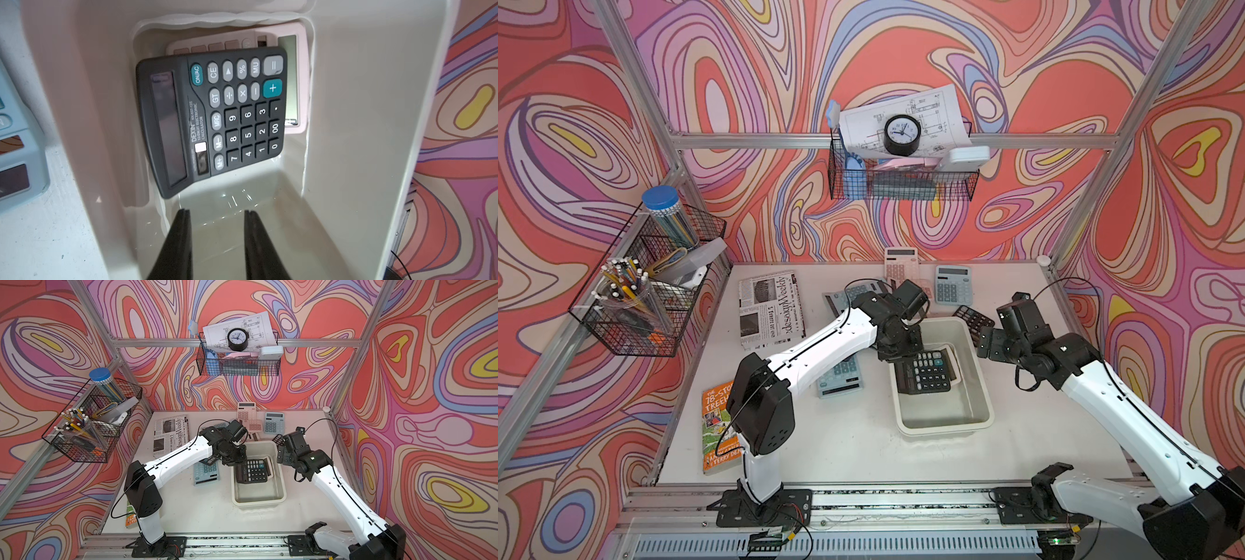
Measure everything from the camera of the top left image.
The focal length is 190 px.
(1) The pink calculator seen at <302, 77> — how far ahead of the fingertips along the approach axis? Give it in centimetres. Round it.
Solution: 16
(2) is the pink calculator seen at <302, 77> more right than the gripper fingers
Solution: yes
